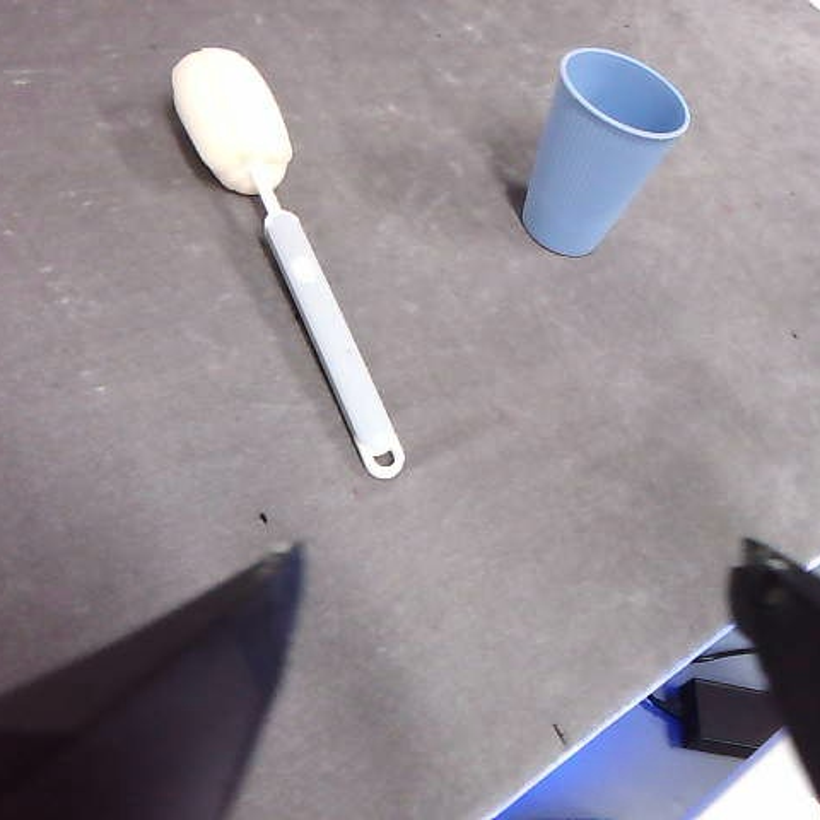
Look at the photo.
Suppose another picture is butted against this photo's left edge. Is the cup nearer that shared border than the opposite edge? -> No.
If I flick the cup sideways toward whichever left-or-right border of the image is farthest, does it go left or right? -> Left.
